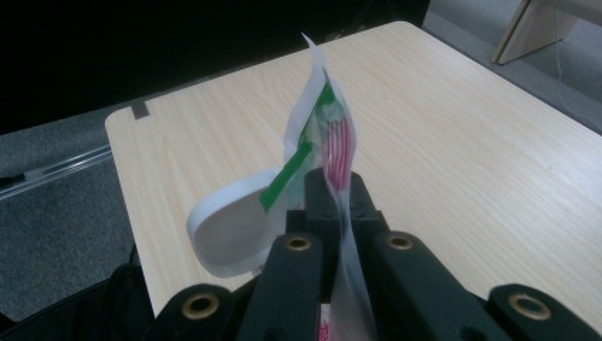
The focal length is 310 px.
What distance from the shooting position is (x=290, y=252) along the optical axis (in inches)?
2.68

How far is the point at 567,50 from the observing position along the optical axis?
1662 millimetres

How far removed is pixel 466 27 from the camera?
6.051 feet

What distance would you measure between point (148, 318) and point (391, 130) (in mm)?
401

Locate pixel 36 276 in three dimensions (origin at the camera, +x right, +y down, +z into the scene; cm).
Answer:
(-78.8, 31.6, 91.3)

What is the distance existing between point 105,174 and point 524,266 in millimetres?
1269

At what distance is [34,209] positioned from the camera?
1053 millimetres

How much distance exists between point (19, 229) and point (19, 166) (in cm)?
30.3

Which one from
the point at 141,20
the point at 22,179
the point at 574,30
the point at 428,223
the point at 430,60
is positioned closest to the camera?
the point at 428,223

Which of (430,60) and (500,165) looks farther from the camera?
(430,60)

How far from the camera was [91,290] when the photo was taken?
0.452 meters

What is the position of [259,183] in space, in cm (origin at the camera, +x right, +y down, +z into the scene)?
(-2.2, 0.7, 16.0)

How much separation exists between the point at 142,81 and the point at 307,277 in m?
1.174

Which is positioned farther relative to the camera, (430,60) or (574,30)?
(574,30)

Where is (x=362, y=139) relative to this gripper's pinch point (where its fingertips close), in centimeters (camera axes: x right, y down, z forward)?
(7.6, -4.8, 31.2)

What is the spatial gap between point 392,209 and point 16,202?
131.1 centimetres

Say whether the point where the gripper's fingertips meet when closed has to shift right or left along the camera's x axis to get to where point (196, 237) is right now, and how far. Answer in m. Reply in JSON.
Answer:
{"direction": "left", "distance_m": 0.063}

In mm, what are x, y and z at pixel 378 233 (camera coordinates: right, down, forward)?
(20, 16, 79)

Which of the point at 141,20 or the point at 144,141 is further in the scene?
the point at 141,20

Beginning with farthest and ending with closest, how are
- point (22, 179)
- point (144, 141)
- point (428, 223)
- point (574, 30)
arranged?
point (574, 30)
point (22, 179)
point (144, 141)
point (428, 223)

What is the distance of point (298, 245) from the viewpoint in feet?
0.238

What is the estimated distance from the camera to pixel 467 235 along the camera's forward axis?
33.5cm

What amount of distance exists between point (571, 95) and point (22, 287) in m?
2.257

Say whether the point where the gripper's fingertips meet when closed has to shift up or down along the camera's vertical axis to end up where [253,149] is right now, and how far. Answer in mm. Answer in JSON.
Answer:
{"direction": "up", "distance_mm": 34}

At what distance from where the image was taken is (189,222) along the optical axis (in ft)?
0.525

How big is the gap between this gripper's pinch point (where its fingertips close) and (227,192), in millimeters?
65

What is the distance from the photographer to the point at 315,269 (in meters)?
0.063
